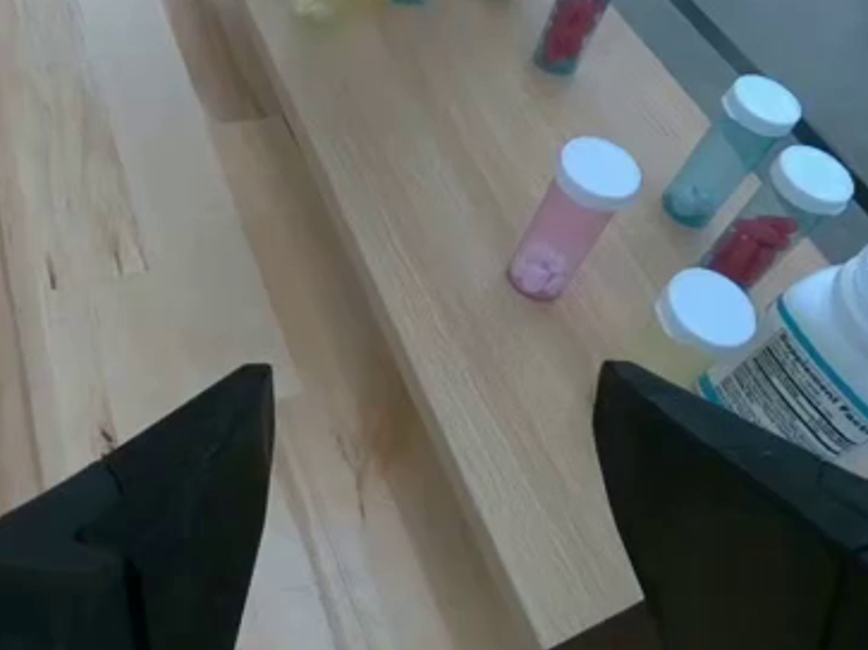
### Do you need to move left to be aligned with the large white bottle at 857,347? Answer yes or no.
No.

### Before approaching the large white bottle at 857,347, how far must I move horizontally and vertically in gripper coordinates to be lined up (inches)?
5.0 inches to the right and 1.6 inches down.

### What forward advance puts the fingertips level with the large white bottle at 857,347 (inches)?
About 3.8 inches.

